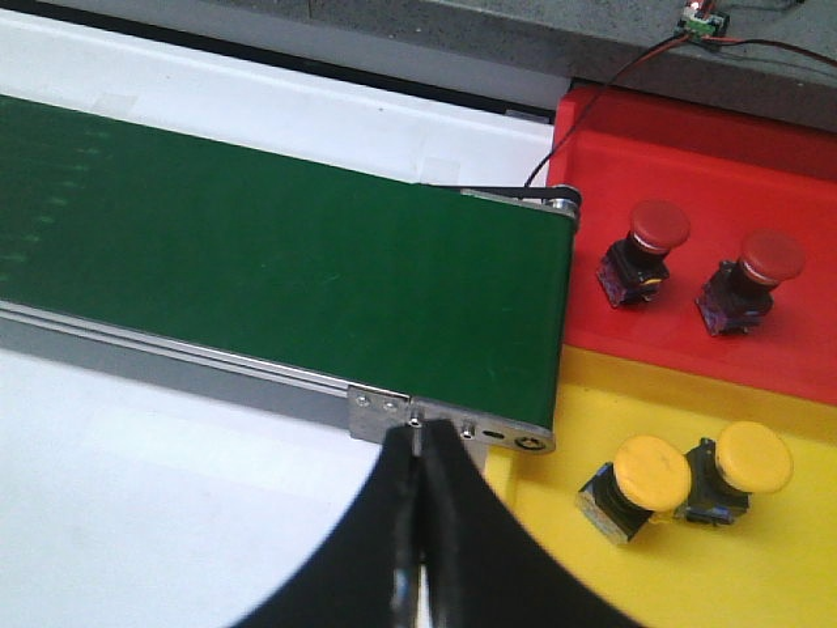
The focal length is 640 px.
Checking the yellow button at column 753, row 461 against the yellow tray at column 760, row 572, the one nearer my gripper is the yellow button.
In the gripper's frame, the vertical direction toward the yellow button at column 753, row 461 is down.
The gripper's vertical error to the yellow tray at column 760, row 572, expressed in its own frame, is 206 millimetres down.
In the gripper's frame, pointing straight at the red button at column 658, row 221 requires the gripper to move down.
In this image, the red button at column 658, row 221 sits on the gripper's right.
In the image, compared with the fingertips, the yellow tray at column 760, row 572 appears lower.
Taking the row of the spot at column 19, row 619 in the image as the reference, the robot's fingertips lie above it.
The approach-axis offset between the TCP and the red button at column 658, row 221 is 307 millimetres.
